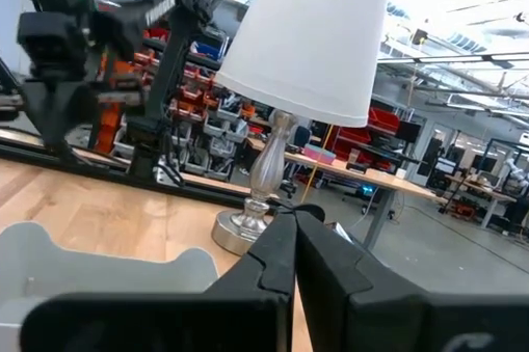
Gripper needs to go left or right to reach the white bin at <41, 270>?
Left, as far as I can tell.

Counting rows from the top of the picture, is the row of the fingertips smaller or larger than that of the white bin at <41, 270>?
The row number is smaller for the fingertips.

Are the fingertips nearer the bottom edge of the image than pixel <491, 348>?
No.

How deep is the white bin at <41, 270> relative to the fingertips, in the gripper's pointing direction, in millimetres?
Close to 160 millimetres.

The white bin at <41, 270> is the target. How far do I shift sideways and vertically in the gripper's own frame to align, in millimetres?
The gripper should go 215 millimetres to the left and 145 millimetres down.

